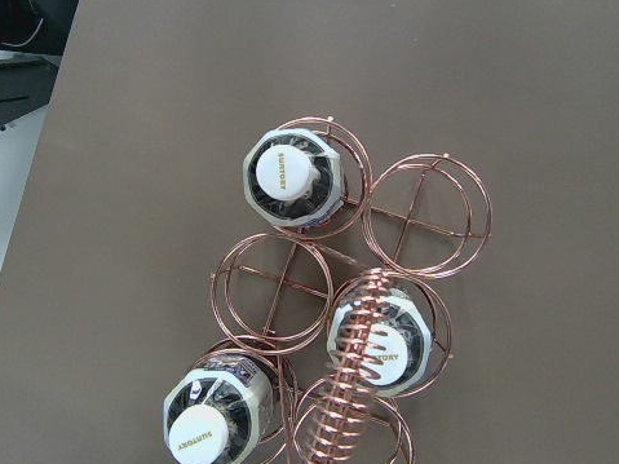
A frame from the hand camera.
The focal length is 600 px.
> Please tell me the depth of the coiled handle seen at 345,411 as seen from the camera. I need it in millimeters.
276 mm.
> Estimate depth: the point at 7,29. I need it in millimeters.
580 mm.
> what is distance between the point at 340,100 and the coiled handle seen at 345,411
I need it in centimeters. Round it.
33 cm.
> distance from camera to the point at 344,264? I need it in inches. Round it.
21 in.
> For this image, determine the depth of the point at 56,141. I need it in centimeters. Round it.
54 cm.
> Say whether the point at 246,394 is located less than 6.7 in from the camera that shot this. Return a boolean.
False
